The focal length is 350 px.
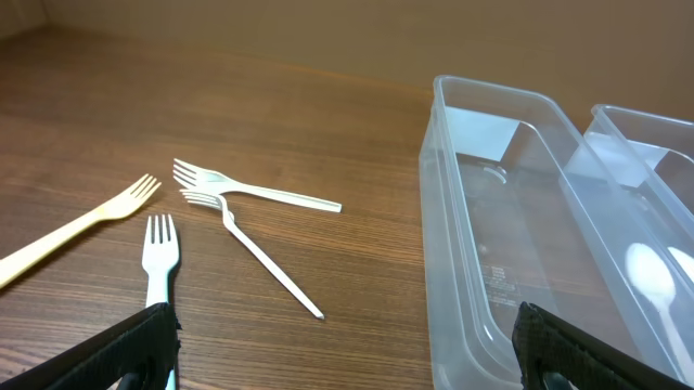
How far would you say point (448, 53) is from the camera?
0.555 meters

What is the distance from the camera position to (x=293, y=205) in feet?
1.108

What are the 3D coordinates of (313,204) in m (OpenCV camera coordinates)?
(-0.033, 0.008, 0.341)

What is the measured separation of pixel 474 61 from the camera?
559mm

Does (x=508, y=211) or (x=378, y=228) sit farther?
(x=508, y=211)

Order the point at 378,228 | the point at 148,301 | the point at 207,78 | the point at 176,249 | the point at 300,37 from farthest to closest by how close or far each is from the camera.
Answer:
the point at 300,37 > the point at 207,78 > the point at 378,228 > the point at 176,249 > the point at 148,301

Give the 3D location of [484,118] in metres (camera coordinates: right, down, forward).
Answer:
(0.154, -0.088, 0.398)

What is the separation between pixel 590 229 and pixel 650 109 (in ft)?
1.497

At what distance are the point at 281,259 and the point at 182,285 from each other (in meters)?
0.075

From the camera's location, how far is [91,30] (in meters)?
0.577

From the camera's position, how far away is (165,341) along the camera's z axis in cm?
8.9

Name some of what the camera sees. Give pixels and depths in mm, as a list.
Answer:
- cream fork (75, 225): 274 mm

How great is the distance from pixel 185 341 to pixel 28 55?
20.08 inches

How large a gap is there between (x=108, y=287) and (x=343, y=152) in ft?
0.864

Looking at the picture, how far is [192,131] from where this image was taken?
0.405 m

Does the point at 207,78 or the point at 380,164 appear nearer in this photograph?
the point at 380,164

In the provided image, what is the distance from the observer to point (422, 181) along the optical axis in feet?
1.241

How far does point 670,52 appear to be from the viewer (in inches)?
20.62
